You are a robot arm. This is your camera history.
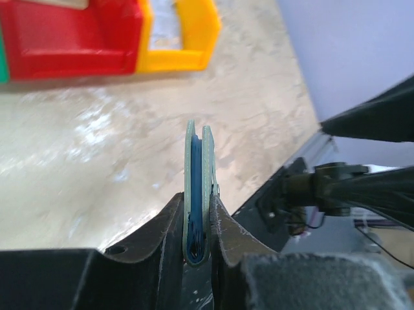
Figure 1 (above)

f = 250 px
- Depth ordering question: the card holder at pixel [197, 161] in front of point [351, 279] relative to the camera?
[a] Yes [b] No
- b
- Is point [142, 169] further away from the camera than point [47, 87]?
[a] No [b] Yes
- b
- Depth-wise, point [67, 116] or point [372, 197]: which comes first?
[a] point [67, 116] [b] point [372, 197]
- b
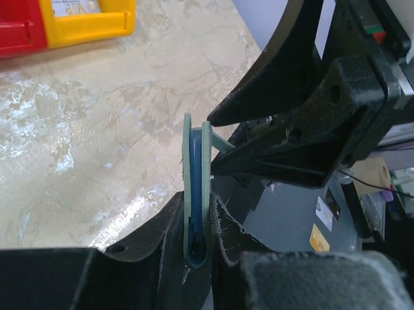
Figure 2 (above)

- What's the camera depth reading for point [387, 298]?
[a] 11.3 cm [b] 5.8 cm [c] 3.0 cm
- c
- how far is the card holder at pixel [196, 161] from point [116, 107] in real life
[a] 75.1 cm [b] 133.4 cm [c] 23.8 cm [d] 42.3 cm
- c
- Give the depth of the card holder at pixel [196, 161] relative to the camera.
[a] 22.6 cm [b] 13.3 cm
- b
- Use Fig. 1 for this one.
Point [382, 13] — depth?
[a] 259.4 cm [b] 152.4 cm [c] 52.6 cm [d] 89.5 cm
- c
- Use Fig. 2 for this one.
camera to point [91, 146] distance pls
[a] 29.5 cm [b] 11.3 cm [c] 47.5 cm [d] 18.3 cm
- a
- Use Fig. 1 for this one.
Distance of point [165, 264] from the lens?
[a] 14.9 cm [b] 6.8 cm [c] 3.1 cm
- b
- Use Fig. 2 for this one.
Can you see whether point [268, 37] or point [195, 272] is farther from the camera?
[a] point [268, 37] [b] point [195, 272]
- a
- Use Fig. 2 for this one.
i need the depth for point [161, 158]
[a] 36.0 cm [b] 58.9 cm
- a
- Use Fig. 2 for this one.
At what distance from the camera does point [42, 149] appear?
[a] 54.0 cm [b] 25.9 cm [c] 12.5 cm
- b
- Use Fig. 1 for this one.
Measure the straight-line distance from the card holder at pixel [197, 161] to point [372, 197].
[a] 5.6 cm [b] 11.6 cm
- b
